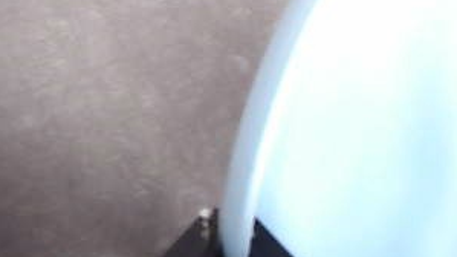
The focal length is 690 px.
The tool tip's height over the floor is 207 millimeters.
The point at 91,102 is 0 millimeters above the floor.
